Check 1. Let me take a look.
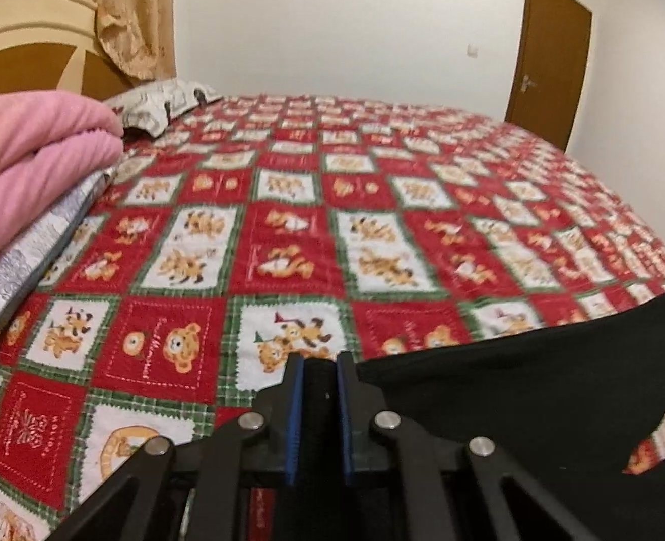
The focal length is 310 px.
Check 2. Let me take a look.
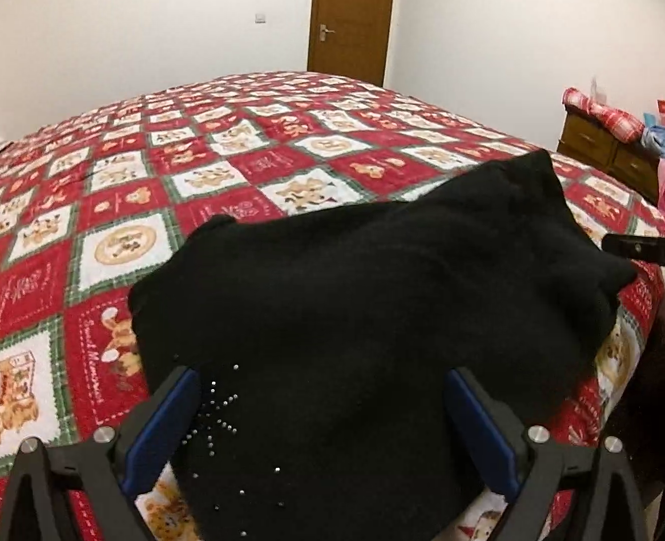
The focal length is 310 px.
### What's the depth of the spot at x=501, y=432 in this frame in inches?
2.7 in

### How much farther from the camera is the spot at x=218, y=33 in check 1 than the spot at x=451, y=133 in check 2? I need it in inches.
39.0 in

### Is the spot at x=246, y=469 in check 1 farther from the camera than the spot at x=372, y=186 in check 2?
no

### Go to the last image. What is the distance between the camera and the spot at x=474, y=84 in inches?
75.6 in

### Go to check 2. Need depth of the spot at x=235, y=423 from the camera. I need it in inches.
3.8 in

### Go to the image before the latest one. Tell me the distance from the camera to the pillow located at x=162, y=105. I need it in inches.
24.3 in

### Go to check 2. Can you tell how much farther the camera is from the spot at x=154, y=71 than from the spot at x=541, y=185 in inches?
54.5 in

